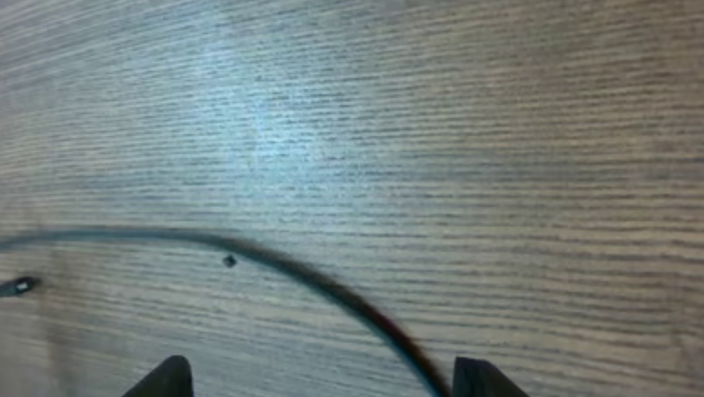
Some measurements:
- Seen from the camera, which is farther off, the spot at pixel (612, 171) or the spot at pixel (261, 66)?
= spot at pixel (261, 66)
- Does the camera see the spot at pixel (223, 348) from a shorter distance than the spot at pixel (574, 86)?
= No
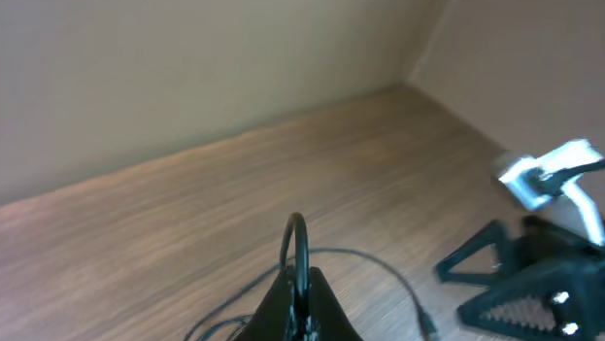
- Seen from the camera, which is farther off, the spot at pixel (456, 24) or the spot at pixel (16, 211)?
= spot at pixel (456, 24)
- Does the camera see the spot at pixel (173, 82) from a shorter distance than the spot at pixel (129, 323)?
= No
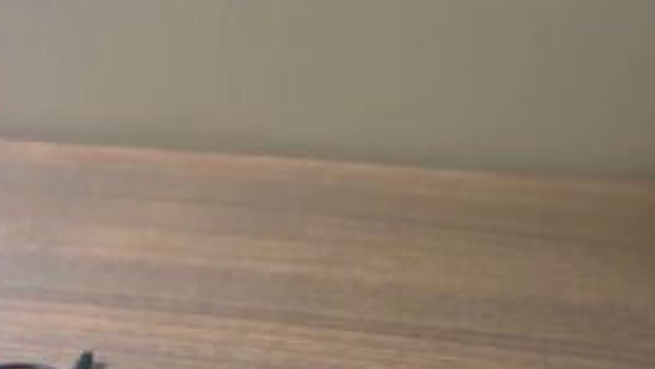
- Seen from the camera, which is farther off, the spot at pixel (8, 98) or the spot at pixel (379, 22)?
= spot at pixel (8, 98)
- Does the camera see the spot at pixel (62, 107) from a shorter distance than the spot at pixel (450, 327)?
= No
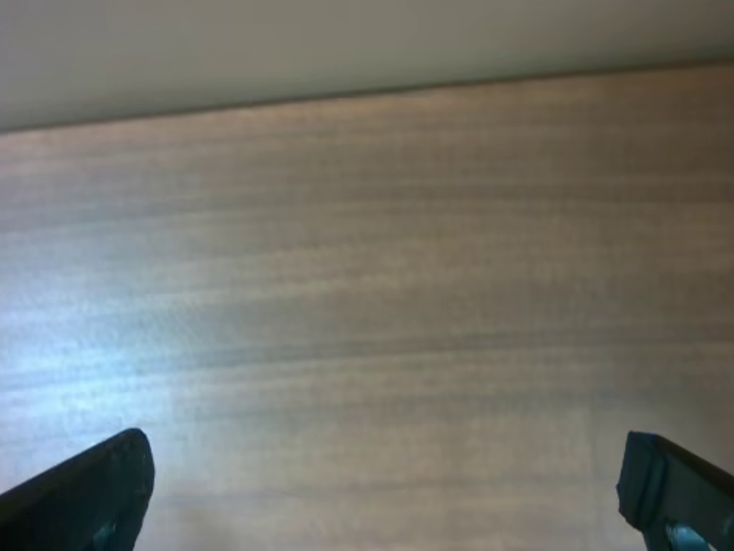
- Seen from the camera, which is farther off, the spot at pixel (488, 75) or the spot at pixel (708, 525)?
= spot at pixel (488, 75)
